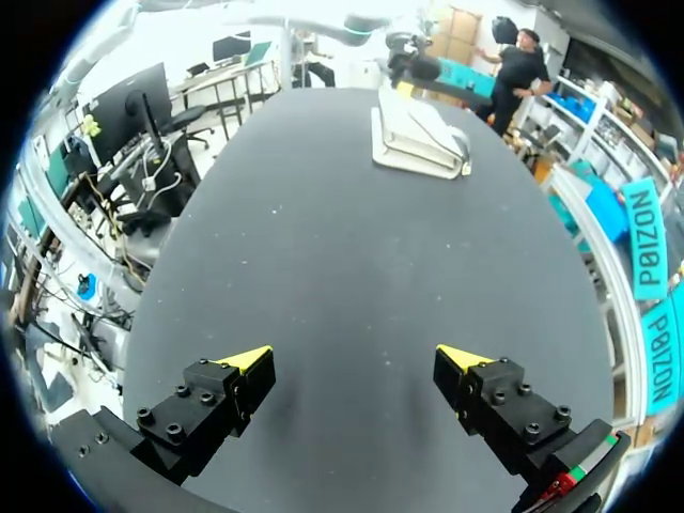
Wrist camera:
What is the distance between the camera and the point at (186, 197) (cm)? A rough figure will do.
98
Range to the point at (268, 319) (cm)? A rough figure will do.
18
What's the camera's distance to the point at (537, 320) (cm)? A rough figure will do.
20
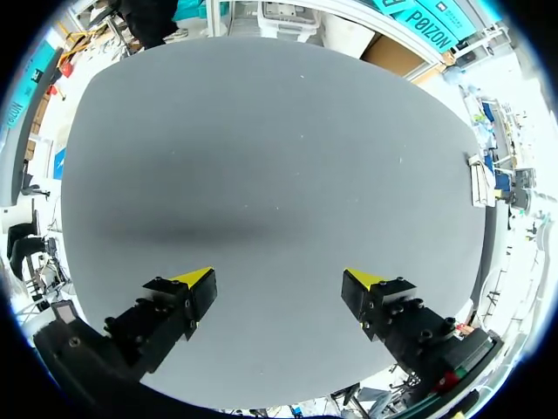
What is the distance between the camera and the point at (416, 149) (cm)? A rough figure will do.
26
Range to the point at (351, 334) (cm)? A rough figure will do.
24
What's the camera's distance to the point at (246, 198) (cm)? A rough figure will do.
21
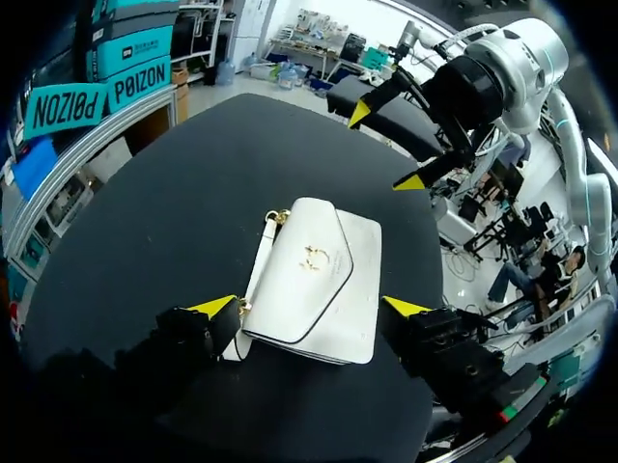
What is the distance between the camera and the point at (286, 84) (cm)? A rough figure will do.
293
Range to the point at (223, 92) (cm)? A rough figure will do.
242
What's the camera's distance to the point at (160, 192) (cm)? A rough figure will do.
29
